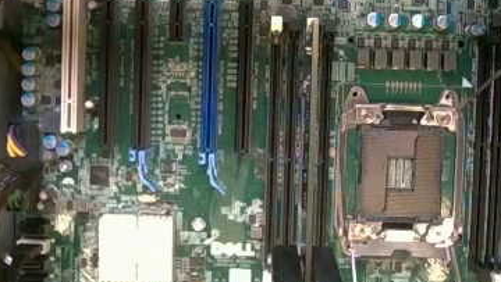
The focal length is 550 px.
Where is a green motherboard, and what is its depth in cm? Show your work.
Location: (405, 7)
Edge pixels: (43, 137), (475, 120)
Apparent size = √((475 - 43)² + (137 - 120)²) = 432 px
Real size ≈ 26.0 cm
Depth = focal length · real size / apparent size = 550 · 26.0 / 432 = 33.1 cm
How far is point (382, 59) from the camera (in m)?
0.322
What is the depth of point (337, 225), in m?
0.331
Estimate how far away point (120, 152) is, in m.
0.333
